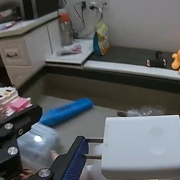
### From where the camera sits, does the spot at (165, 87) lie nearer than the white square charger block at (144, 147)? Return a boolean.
False

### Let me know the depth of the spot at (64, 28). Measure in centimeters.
126.0 centimeters.

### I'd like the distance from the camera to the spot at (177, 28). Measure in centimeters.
102.5 centimeters.

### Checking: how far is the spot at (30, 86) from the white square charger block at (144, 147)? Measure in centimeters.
26.0 centimeters.

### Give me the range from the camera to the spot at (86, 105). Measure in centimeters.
28.3 centimeters.

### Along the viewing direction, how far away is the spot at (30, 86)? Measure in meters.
0.302 meters.

